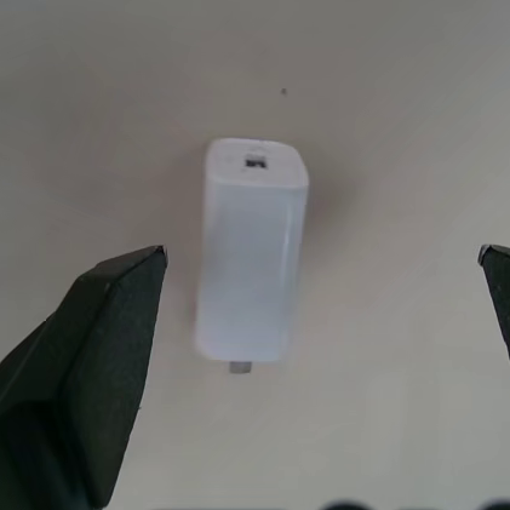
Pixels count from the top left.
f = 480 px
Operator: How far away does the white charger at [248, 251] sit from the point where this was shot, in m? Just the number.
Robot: 0.108
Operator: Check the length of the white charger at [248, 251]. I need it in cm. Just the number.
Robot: 6.4
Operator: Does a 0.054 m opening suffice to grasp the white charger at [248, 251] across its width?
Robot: Yes
